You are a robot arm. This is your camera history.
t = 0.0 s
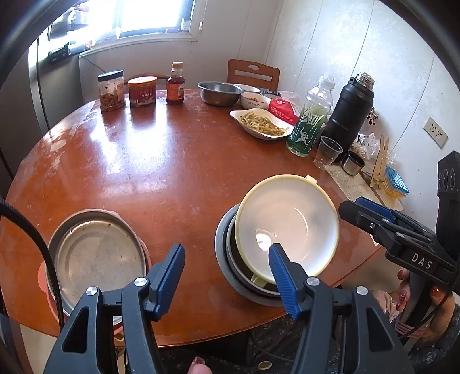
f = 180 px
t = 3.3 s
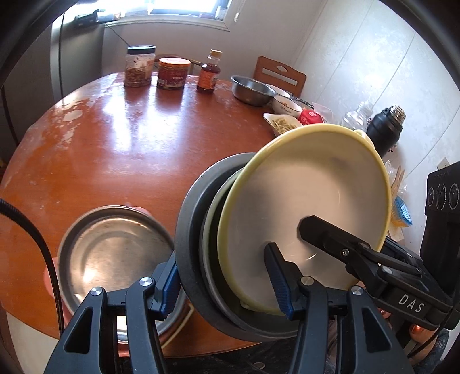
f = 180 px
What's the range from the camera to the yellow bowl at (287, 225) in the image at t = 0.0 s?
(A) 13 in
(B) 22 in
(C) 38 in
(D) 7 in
(D)
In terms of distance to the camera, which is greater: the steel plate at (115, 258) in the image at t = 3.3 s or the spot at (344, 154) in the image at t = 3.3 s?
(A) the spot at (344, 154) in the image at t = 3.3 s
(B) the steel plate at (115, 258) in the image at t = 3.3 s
(B)
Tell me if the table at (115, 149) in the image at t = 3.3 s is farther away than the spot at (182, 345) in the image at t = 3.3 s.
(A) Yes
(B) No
(A)
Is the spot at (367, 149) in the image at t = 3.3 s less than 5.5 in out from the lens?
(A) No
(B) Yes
(B)
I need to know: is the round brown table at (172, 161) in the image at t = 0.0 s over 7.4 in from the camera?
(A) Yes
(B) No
(A)
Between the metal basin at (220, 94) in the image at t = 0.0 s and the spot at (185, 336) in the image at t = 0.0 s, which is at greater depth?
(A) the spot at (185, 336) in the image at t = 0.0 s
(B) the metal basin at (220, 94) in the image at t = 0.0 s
(B)
